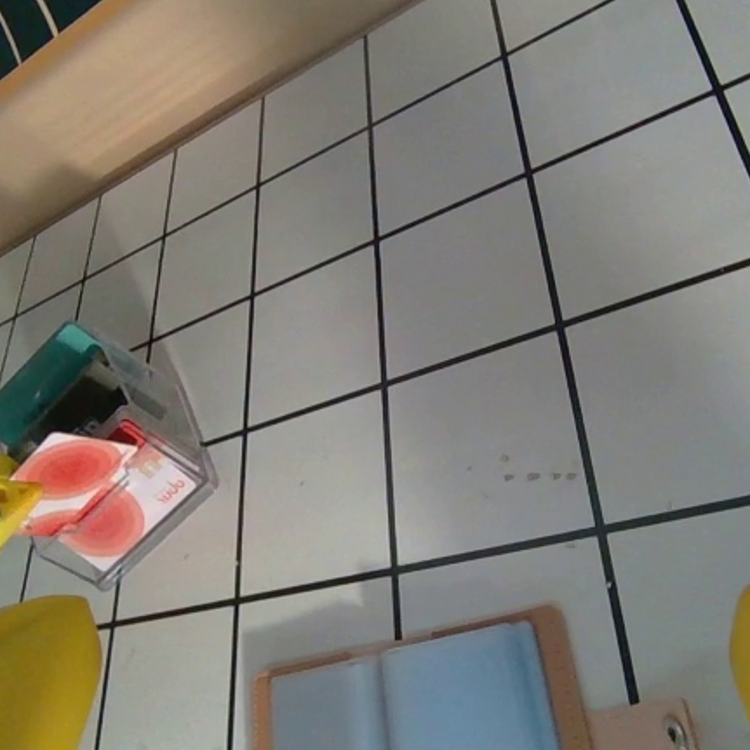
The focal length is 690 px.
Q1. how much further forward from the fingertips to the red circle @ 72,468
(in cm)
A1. approx. 24 centimetres

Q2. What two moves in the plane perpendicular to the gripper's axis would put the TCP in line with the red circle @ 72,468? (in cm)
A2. left by 18 centimetres; down by 14 centimetres

